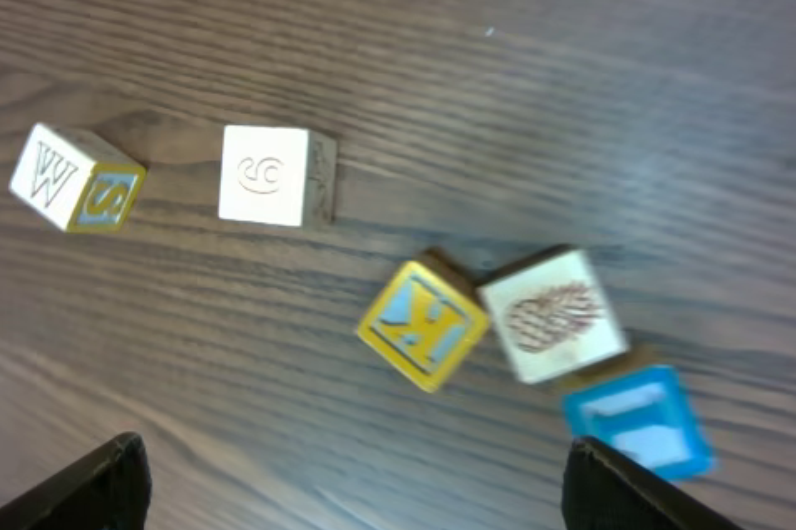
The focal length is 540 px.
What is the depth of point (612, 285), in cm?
17.1
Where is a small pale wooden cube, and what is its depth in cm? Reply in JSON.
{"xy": [77, 178], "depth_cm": 19.2}
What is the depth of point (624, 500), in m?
0.07
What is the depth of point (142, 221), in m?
0.22
